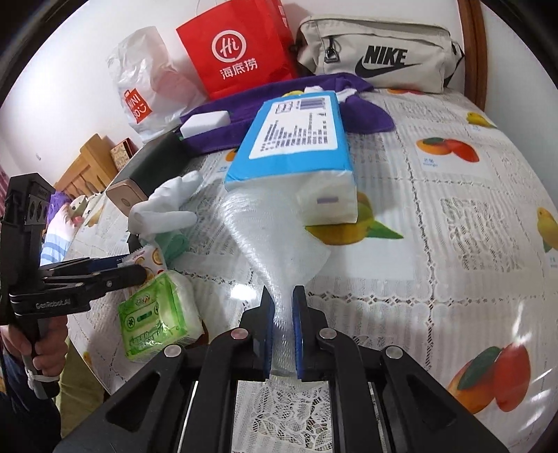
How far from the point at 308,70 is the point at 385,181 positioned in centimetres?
42.1

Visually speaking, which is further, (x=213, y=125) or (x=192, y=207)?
(x=213, y=125)

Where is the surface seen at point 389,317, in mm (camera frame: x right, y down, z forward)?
(64, 49, 113)

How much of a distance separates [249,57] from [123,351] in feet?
1.794

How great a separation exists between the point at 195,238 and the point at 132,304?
0.088 m

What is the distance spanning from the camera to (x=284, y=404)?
9.9cm

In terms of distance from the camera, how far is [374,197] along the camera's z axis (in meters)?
0.170

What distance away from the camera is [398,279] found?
0.124 m

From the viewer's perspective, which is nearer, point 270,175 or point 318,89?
point 270,175

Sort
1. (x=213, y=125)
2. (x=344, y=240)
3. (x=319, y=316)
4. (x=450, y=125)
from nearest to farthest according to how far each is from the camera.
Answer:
(x=319, y=316) < (x=344, y=240) < (x=450, y=125) < (x=213, y=125)

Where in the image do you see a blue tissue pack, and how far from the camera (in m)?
(296, 149), 0.138 m

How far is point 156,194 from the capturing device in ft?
0.611

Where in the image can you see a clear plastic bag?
(275, 237)

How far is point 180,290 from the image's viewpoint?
13.9 centimetres

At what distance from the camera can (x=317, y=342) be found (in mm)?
75

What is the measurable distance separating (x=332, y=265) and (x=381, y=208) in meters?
0.065

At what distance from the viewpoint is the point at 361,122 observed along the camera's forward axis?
0.748ft

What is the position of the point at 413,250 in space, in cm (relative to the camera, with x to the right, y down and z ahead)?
(9.2, 0.9, 13.2)

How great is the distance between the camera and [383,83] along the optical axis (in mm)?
314
